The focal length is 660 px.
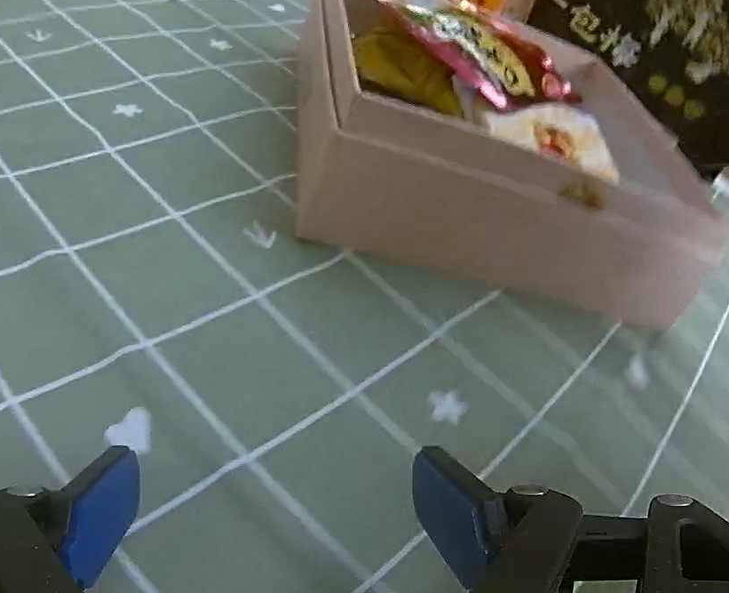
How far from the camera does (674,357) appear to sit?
302mm

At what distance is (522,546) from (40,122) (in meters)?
0.263

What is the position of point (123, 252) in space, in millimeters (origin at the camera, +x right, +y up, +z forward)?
(-84, 15, 221)

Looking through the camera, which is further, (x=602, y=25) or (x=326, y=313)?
(x=602, y=25)

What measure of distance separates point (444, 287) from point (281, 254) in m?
0.069

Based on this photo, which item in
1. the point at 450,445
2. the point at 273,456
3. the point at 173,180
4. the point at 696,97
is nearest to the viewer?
the point at 273,456

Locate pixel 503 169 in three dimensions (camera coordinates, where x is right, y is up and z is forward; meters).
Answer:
(0.053, 0.048, 0.245)

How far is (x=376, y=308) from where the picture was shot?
24.8 cm

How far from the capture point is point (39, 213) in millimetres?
219

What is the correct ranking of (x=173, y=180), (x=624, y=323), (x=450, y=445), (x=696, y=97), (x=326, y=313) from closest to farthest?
1. (x=450, y=445)
2. (x=326, y=313)
3. (x=173, y=180)
4. (x=624, y=323)
5. (x=696, y=97)

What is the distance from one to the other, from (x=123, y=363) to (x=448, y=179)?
0.134m

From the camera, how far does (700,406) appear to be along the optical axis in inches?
11.08

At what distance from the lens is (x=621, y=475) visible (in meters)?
0.230

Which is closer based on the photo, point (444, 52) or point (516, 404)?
point (516, 404)

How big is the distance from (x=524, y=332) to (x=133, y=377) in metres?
0.159

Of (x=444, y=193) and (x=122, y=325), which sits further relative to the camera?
(x=444, y=193)

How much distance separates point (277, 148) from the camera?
0.996 feet

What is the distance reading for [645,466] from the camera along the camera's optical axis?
0.784ft

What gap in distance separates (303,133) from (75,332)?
15.2 centimetres

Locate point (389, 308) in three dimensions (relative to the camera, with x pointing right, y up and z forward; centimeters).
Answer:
(0.9, -0.5, 25.0)

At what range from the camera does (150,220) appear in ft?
0.780

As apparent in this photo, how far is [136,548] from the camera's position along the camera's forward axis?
0.149m
